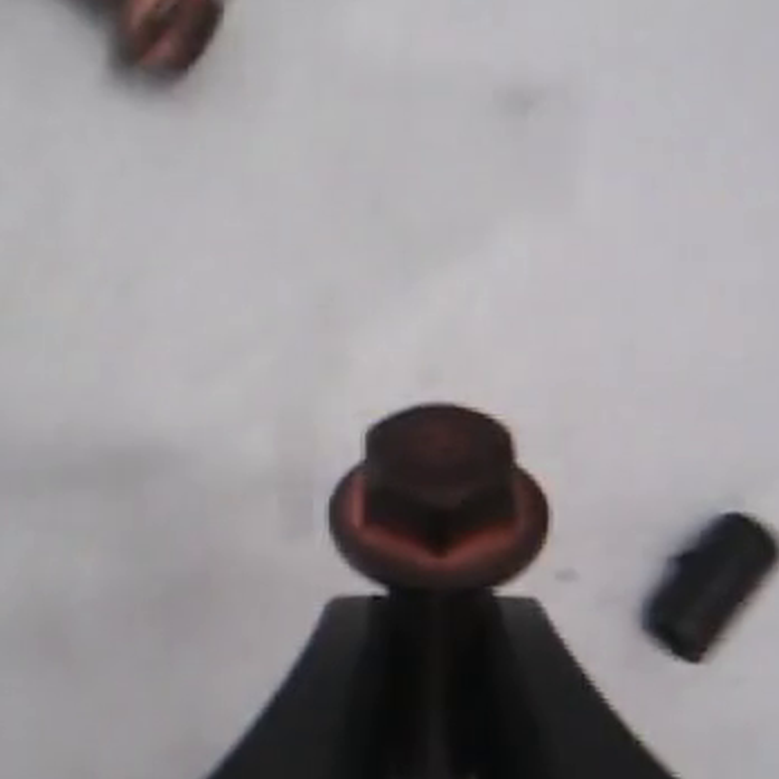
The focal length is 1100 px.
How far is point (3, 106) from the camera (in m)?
0.150
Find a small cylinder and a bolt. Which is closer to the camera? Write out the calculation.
Small cylinder: at (706, 585), depth ~ 24.3 cm
Bolt: at (169, 10), depth ~ 15.4 cm
Comparison: 15.4 < 24.3
Closer: bolt
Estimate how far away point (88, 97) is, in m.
0.156
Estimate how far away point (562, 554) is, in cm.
22.4
